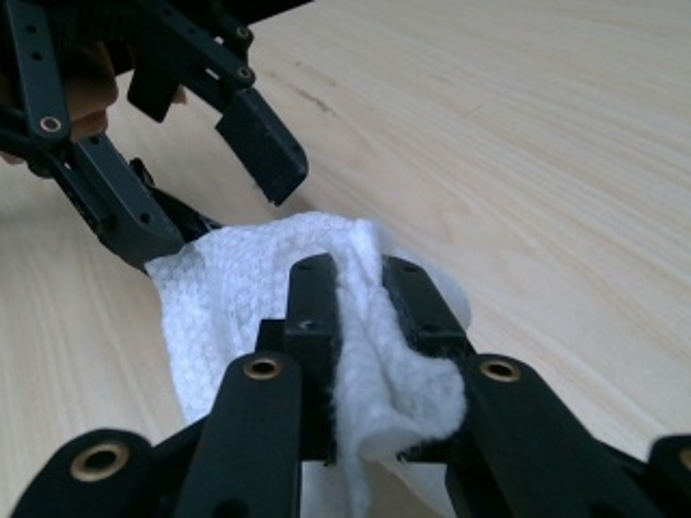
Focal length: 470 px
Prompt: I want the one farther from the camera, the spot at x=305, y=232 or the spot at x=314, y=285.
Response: The spot at x=305, y=232

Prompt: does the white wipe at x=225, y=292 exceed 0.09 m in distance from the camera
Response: Yes

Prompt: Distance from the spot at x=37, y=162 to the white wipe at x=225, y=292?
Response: About 0.068 m

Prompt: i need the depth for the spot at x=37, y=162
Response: About 0.126 m

